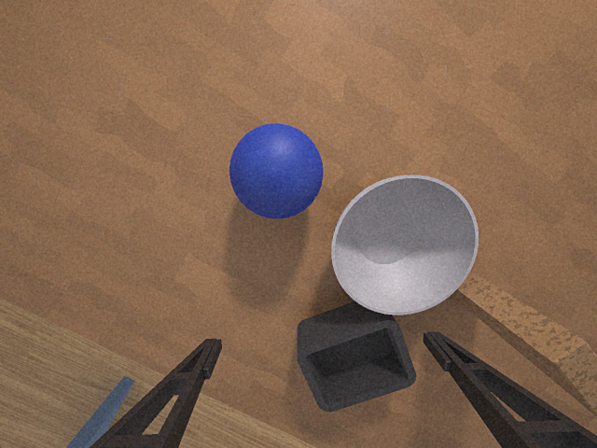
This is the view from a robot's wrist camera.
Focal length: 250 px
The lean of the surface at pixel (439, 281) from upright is 25 deg.
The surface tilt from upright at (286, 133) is 37 deg.
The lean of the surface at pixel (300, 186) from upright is 56 deg.
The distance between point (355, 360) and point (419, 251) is 107 millimeters.
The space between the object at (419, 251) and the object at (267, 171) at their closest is 19 millimeters.
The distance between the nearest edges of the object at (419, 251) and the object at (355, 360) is 7 millimeters.
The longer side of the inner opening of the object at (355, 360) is 65 millimeters.
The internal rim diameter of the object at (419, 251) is 88 millimeters.
